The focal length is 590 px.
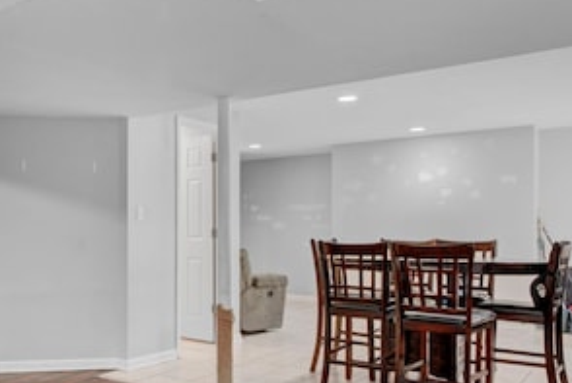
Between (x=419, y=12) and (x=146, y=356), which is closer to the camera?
(x=419, y=12)

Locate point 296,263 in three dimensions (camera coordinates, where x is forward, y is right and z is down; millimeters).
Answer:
(10131, 110, 1219)

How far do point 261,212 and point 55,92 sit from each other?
697 centimetres

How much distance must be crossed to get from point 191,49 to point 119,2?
0.74 meters

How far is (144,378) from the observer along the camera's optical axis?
4.32m

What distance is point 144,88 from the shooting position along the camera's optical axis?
12.5 feet

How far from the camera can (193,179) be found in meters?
6.06

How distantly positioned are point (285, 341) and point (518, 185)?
12.6 feet

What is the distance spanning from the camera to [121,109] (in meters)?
4.40

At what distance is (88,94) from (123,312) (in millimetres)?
1806

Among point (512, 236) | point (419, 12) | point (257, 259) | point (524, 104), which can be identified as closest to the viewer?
point (419, 12)

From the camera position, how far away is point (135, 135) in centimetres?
477

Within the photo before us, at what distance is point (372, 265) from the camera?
13.4 feet

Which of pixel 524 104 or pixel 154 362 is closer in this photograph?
pixel 154 362

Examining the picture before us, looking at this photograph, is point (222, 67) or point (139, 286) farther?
point (139, 286)

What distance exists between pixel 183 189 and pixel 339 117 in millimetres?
1973

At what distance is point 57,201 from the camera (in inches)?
178

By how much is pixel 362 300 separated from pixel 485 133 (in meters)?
4.86

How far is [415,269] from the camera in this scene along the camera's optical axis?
4.19m

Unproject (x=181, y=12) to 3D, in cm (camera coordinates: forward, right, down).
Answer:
(256, -46, -77)

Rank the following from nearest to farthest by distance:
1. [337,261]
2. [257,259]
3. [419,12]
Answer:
[419,12], [337,261], [257,259]

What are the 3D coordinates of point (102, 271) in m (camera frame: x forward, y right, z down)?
(4.61, -1.50, 0.65)

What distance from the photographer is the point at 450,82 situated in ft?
18.3
